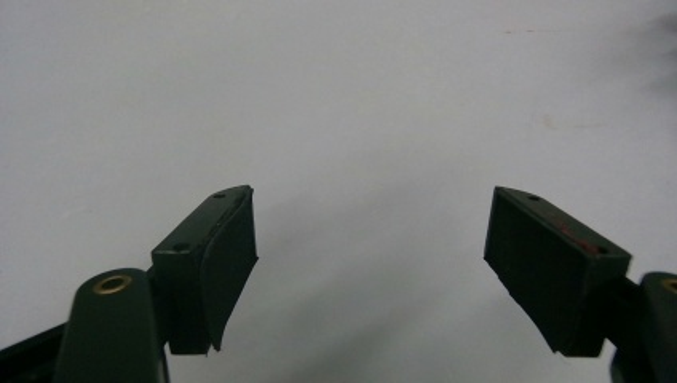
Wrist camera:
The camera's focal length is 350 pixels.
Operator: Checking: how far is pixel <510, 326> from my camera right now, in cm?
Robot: 12.6 cm
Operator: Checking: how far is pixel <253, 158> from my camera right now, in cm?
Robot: 15.8 cm
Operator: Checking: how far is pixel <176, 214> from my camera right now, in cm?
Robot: 14.3 cm
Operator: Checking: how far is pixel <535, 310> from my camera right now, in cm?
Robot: 8.0 cm
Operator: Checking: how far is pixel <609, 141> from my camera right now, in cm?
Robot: 16.9 cm
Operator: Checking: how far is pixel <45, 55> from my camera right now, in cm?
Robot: 18.6 cm
